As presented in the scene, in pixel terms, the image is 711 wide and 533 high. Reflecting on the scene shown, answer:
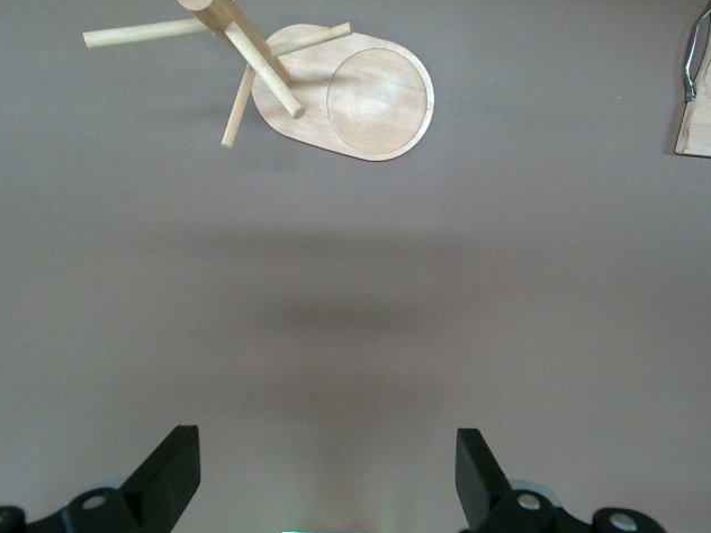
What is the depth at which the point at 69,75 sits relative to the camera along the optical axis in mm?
509

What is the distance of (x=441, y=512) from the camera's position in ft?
2.207

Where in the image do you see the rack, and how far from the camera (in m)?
(366, 104), 0.508 m

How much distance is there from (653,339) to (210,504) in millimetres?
695

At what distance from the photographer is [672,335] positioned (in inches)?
23.65

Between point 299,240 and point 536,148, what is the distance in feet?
1.034

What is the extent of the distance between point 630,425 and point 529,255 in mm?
316

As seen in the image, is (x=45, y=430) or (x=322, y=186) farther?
(x=45, y=430)

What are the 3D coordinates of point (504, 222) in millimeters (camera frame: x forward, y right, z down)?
(558, 191, -57)

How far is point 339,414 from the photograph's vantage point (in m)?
0.626

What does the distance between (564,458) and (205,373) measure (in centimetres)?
54.6

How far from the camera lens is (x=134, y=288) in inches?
22.66

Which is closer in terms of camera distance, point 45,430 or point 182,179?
point 182,179

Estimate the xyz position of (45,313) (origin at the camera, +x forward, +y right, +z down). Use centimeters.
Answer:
(58.3, -41.7, 6.3)

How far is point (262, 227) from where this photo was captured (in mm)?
557

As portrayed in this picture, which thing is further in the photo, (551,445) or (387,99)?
(551,445)

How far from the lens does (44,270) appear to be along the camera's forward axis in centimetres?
56.8

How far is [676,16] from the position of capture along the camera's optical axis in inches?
19.67
